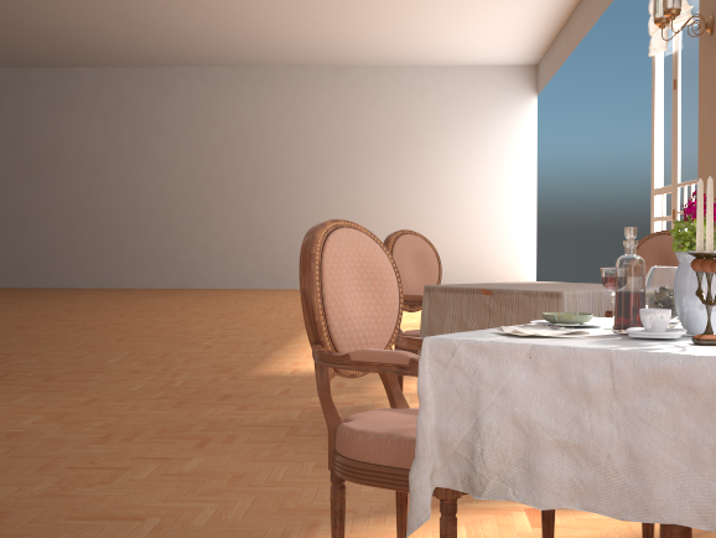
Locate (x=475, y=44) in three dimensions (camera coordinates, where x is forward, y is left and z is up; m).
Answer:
(17.38, -1.86, 3.57)

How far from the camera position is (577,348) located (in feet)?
6.70

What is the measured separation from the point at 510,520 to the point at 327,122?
16.6m

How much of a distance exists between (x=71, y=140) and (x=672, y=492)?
62.7 ft

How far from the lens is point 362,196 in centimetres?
1968

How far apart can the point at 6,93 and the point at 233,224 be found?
4.79 metres

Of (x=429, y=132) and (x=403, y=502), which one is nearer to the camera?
(x=403, y=502)

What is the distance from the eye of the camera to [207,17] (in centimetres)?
1544

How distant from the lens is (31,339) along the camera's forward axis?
9.71 m

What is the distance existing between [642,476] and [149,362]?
6.24 metres

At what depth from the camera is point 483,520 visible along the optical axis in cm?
345

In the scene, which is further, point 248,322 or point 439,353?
point 248,322

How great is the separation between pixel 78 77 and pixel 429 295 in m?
16.4

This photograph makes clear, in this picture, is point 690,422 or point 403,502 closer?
point 690,422

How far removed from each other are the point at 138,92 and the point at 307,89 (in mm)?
3081

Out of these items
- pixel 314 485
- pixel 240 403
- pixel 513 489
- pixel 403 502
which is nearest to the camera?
pixel 513 489

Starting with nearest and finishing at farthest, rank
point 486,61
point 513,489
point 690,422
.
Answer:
point 690,422 < point 513,489 < point 486,61

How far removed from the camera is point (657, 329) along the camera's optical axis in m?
2.19

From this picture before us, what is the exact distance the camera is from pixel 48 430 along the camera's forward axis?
16.6ft

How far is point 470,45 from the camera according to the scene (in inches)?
689

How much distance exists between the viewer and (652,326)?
2.19 m

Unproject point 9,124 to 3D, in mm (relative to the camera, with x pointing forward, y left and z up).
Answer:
(20010, 6345, 2628)

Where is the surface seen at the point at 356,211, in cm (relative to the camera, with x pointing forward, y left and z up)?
(1969, 3, 103)
